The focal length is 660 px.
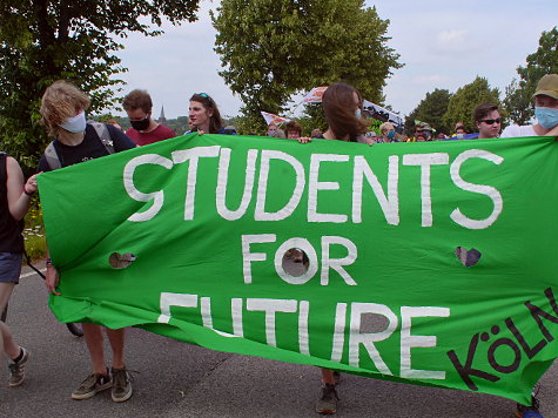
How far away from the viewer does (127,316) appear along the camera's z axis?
4.00 metres

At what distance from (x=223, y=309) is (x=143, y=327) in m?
0.51

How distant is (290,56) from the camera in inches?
1270

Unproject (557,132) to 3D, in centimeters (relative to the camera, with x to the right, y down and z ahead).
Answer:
(162, -45, 392)

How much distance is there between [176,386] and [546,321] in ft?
7.48

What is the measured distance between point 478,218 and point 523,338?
2.30 ft

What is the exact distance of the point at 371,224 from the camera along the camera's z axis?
12.7 ft

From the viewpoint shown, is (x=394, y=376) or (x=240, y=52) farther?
(x=240, y=52)

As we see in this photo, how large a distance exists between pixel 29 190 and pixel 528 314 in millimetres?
2956

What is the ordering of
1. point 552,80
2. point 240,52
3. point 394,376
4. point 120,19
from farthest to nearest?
point 240,52 > point 120,19 > point 552,80 > point 394,376

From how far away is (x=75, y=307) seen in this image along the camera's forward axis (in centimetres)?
406

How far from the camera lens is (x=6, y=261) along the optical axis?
13.1 feet

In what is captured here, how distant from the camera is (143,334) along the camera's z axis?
217 inches

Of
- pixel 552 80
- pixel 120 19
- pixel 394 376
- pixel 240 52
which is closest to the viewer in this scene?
pixel 394 376

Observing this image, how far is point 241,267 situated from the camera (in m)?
3.95

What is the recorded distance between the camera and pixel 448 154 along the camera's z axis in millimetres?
3953

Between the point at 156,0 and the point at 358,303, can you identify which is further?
the point at 156,0

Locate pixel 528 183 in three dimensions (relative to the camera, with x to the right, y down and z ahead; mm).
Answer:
(1415, -143, 3820)

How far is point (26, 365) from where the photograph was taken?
4.70 meters

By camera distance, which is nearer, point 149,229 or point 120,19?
point 149,229

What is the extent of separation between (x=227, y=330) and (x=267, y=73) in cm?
3003

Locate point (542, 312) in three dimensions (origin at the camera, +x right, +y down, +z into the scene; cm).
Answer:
(146, 58, 373)

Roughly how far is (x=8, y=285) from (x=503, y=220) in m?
2.98
